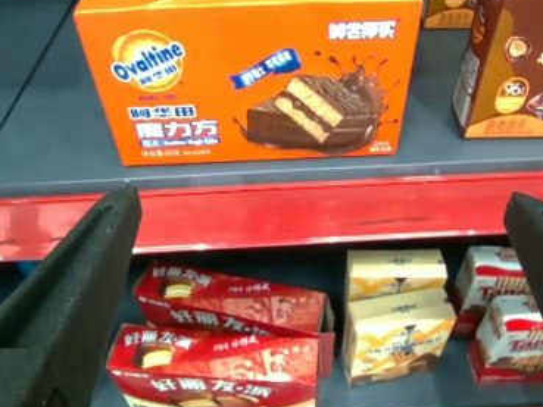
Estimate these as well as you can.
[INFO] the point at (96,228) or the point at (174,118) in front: The point at (96,228).
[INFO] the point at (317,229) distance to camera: 304 millimeters.
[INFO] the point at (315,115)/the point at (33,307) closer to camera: The point at (33,307).
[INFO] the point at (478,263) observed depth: 584 millimeters.
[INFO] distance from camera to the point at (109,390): 639 millimeters.
